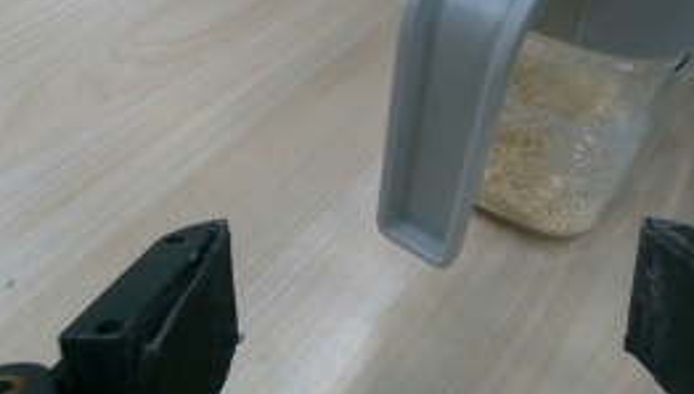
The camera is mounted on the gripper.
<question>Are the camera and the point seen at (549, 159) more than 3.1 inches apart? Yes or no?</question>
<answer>Yes.</answer>
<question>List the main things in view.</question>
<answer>Gripper fingers, container with a handle, crumbly contents, wood-grain surface</answer>
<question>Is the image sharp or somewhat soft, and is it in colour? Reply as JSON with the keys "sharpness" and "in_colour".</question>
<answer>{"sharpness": "somewhat soft", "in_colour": true}</answer>
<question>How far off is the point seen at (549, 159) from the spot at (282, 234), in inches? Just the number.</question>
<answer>3.2</answer>
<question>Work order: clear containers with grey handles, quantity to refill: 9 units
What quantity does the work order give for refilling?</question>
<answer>9 units</answer>
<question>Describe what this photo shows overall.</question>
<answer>A clear container with a grey upper part and a grey handle stands on a light wood-grain surface, with pale, crumbly material inside it. Two dark gripper fingers reach in from the lower left and right edges. Nothing is held between them.</answer>
